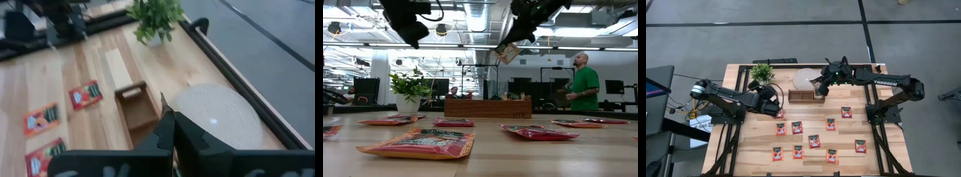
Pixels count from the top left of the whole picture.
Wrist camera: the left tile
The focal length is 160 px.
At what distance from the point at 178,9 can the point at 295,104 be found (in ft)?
4.617

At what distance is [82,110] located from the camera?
1.264 ft

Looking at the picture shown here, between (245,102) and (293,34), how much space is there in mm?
1982

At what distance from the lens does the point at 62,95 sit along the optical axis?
0.411 meters

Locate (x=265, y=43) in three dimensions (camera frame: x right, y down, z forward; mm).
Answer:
(1143, -491, 1689)

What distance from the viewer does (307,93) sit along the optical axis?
1.330 metres

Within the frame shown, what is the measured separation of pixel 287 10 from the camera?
6.561ft

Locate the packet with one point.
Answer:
(163,102)

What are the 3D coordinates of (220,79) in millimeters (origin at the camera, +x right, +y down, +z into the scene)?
(163, -27, 415)

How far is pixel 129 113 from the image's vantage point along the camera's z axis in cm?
36.7

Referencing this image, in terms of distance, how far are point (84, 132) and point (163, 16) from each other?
1.082 ft

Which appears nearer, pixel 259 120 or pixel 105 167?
pixel 105 167

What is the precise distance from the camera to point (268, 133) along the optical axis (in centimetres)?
33.1

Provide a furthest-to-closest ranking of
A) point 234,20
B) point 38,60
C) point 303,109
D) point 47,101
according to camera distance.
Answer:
point 234,20
point 303,109
point 38,60
point 47,101

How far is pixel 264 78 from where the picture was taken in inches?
56.59

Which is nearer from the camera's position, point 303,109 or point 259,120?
point 259,120

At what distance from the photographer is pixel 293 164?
36 millimetres

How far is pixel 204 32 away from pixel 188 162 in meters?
0.528
